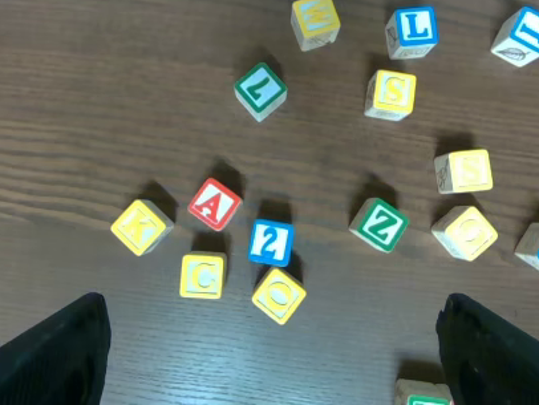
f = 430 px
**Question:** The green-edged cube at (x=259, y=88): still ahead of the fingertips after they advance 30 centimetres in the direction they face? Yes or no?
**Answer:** no

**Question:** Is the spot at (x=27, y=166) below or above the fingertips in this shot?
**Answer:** The spot at (x=27, y=166) appears above the fingertips in the shot.

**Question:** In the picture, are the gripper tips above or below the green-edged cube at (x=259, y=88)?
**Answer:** The gripper tips appear below the green-edged cube at (x=259, y=88) in the picture.

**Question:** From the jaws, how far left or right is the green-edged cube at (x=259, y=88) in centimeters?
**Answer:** From here, 0.8 centimetres left.

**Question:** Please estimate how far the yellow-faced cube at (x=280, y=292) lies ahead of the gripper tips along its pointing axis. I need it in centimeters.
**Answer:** The yellow-faced cube at (x=280, y=292): 16.7 centimetres.

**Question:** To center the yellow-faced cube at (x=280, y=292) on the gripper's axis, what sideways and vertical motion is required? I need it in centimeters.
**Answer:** Move the gripper 0.8 centimetres right and 14.5 centimetres down.

